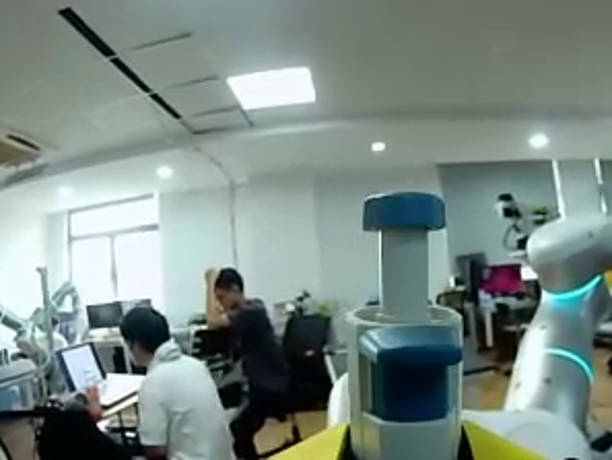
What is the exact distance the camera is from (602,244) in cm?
48.3

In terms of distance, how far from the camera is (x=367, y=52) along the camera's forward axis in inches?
108.38

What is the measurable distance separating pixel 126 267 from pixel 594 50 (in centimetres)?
567.4

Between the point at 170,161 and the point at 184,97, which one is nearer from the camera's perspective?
the point at 184,97

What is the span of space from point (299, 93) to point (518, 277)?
142.55 inches

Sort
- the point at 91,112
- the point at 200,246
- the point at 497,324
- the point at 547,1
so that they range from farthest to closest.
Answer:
the point at 200,246 > the point at 497,324 > the point at 91,112 > the point at 547,1

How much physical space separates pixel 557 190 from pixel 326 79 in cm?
393.1

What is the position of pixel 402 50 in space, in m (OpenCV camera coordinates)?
(0.596, -1.209, 2.705)

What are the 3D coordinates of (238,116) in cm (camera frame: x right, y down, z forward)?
(-61.5, -97.6, 369.9)

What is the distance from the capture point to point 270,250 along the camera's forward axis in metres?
5.305

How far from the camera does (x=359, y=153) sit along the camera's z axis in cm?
481.9

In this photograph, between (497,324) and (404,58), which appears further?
(497,324)

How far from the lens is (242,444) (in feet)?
7.672

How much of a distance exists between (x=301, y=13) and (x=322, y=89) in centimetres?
107.6

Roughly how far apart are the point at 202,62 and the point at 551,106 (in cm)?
313.2

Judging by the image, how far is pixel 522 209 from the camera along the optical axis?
7.348 ft

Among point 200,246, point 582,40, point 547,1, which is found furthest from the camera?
point 200,246

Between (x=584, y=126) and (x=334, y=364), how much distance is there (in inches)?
143.81

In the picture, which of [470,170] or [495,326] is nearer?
[495,326]

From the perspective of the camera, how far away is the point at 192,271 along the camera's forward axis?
17.531ft

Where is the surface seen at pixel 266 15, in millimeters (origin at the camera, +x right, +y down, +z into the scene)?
(-269, -1194, 2251)

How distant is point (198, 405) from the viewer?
5.491 ft

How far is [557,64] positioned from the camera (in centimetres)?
274.0
